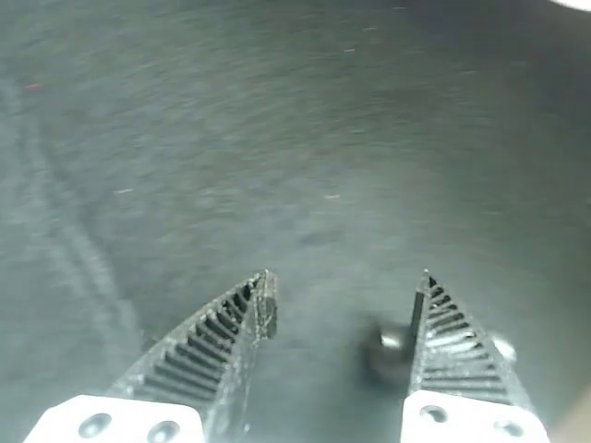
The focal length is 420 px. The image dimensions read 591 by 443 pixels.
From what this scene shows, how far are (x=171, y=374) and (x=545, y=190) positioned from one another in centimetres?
16.7

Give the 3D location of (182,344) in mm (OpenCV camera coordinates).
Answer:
(-24, 29, 94)

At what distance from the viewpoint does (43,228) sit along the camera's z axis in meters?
0.15

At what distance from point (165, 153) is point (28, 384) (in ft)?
0.30

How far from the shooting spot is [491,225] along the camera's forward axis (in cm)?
16.8

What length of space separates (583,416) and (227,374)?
0.395 feet

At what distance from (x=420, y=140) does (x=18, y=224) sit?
0.528ft

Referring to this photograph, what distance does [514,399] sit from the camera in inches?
3.16

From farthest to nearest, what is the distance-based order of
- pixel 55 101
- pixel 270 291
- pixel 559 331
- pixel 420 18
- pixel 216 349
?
pixel 420 18, pixel 55 101, pixel 559 331, pixel 270 291, pixel 216 349

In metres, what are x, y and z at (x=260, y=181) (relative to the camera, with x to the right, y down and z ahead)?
(-0.012, -0.014, 0.167)

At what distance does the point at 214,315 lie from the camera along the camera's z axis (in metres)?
0.11

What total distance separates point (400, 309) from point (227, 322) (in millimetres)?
68

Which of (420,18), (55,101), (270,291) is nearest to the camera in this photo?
(270,291)

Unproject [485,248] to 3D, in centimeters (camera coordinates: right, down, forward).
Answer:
(7.5, 1.3, 16.2)

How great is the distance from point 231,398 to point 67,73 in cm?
17.0

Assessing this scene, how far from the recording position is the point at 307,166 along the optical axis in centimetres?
17.2

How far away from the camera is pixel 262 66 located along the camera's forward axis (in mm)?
199

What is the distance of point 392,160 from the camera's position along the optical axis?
17.8cm

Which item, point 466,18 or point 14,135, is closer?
point 14,135

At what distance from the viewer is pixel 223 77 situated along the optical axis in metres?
0.19

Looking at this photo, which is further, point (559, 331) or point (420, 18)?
point (420, 18)

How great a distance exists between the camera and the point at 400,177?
0.17m

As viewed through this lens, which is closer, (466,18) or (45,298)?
(45,298)
